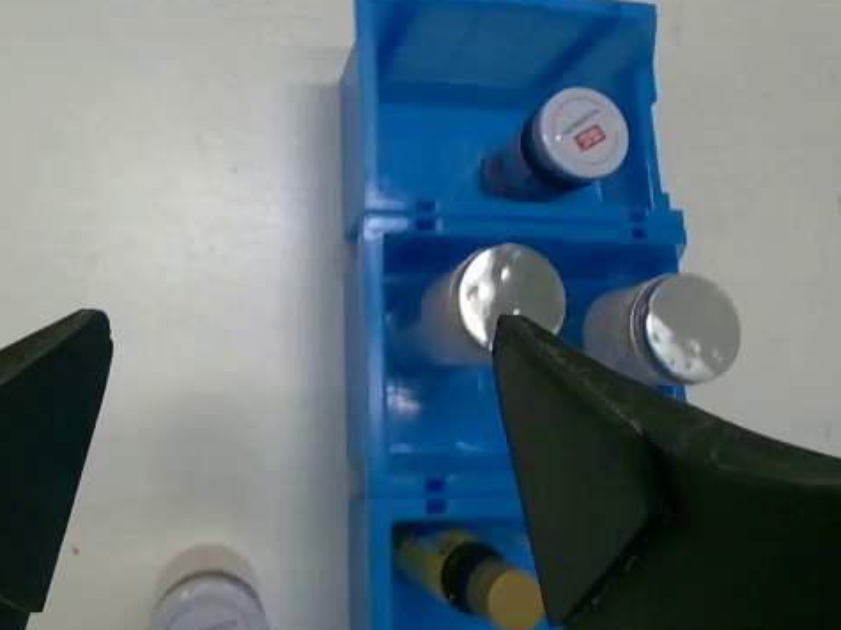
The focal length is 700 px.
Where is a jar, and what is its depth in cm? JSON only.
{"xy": [208, 625], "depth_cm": 33.9}
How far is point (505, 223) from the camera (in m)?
0.397
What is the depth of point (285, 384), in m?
0.466
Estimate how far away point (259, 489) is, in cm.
44.8
